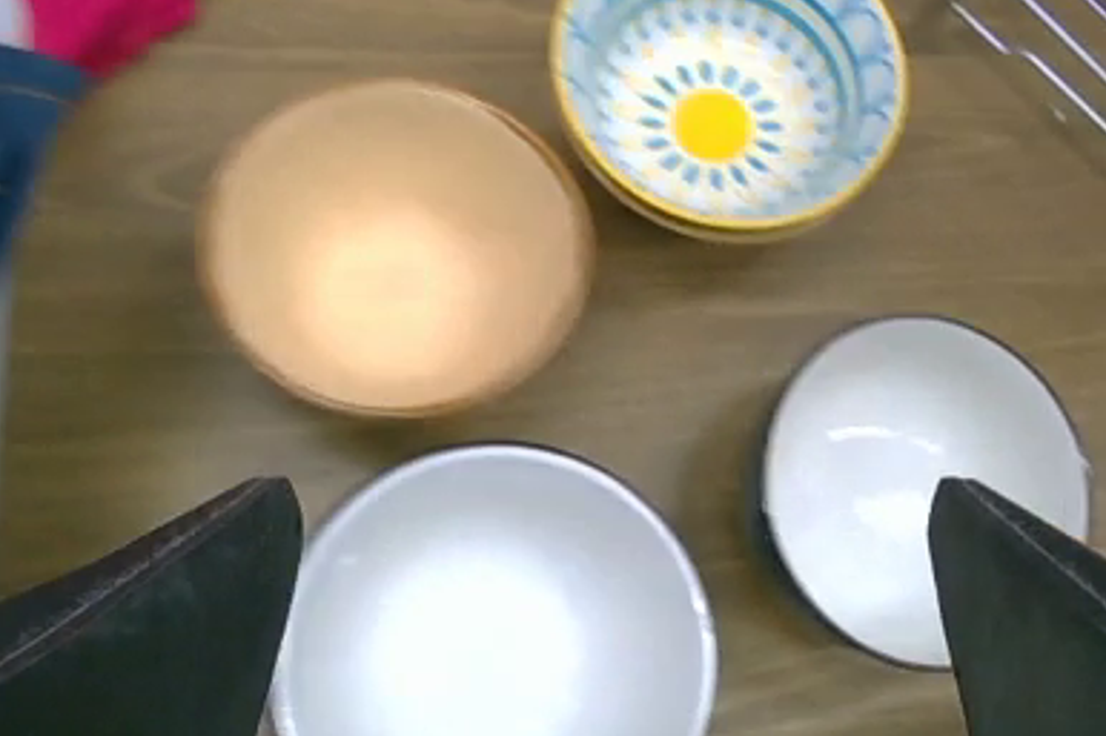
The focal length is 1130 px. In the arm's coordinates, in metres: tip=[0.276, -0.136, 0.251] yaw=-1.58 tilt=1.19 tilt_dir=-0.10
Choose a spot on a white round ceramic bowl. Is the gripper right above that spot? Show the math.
White round ceramic bowl: at (488, 668)
Spot straight below the gripper: (496, 631)
Gap right in the picture ≈ -0.003 m
Gap up in the picture ≈ -0.012 m
Picture right, in the arm's axes = (cos(yaw), sin(yaw)) = (cos(-1.58), sin(-1.58)) = (-0.009, -1.000)
Picture up, in the arm's axes = (-sin(yaw), cos(yaw)) = (1.000, -0.009)
Move = gap right · picture right + gap up · picture up = -0.003 · (-0.009, -1.000) + (-0.012) · (1.000, -0.009) = (-0.012, 0.003) m
Target = tip + move = (0.276, -0.136) + (-0.012, 0.003) = (0.264, -0.133) m
Length of the move = √((-0.012)² + 0.003²) = 0.012 m
Lined up (within 0.02 m)? 0.012 < 0.02, so yes
